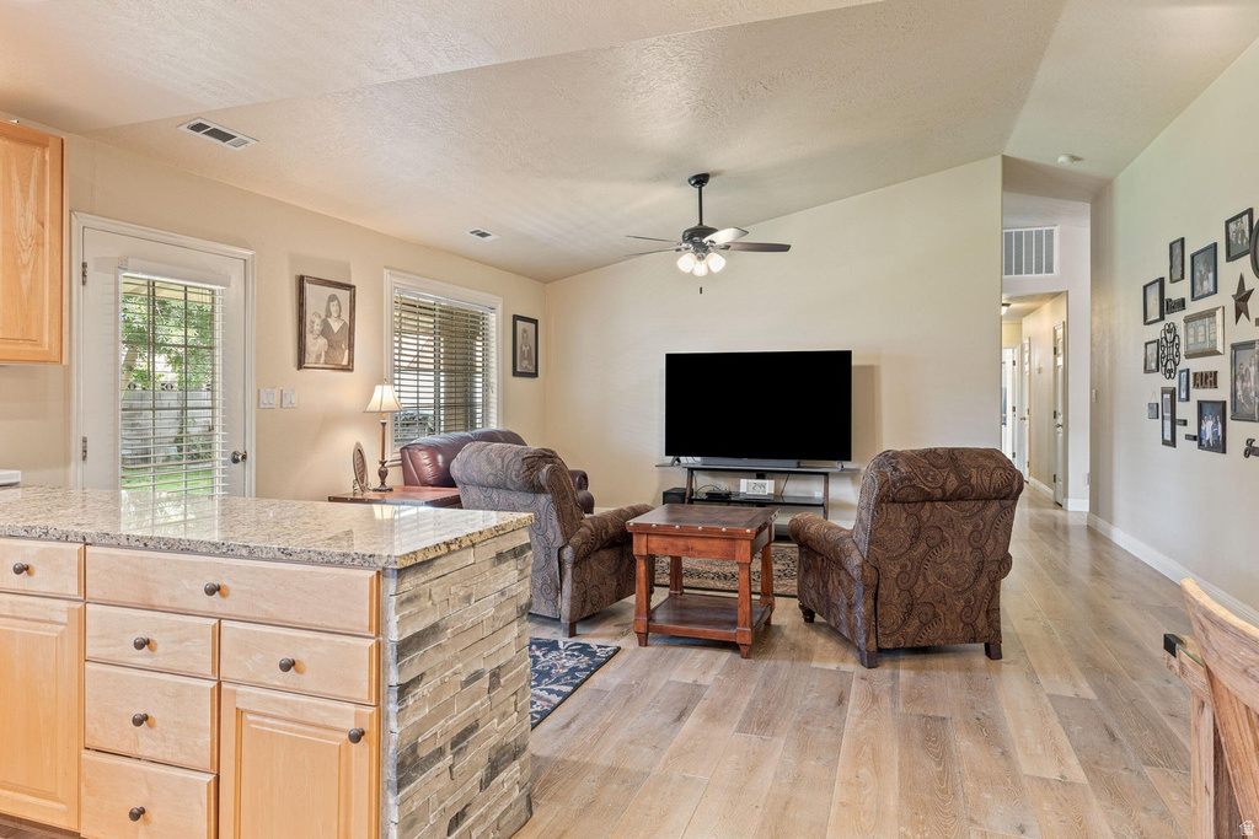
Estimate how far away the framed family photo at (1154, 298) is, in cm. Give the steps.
Opposite edges: (1153, 279), (1154, 323)
True size ≈ 31.8 cm
Apparent size = √((1154 - 1153)² + (323 - 279)²) = 44 px
Focal length ≈ 770 px
Distance = focal length × true size / apparent size = 770 × 31.8 / 44 = 556.5 cm
